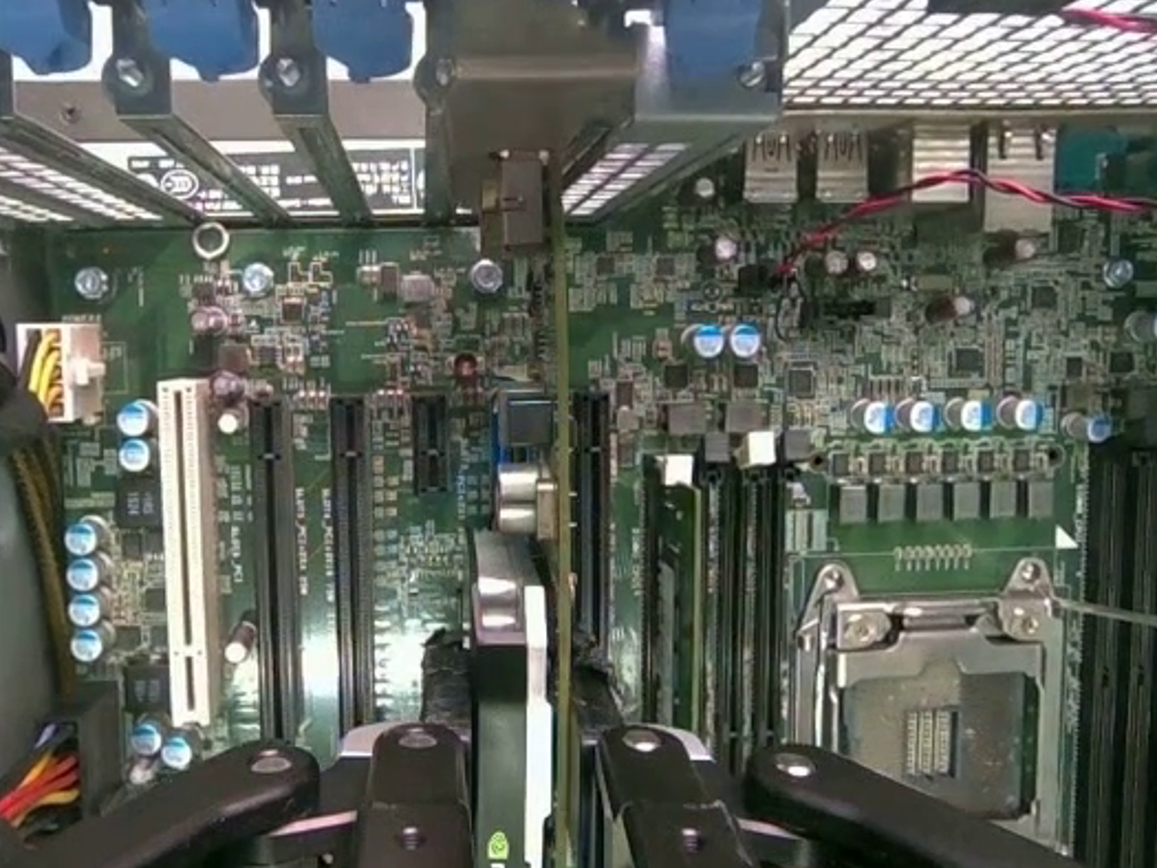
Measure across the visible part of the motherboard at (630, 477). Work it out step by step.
Actual size ≈ 27.7 cm
Endpoints: (64, 436), (1092, 512)
Apparent size = sqrt((1092 - 64)^2 + (512 - 436)^2) = 1031 px
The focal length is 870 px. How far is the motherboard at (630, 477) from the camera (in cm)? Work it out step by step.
Depth = focal length * actual size / apparent size = 870 * 27.7 / 1031 = 23.4 cm
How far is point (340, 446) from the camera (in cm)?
22.4
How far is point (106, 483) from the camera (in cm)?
22.2
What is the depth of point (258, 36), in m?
0.108
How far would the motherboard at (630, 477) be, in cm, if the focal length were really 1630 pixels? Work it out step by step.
Depth = focal length * actual size / apparent size = 1630 * 27.7 / 1031 = 43.8 cm
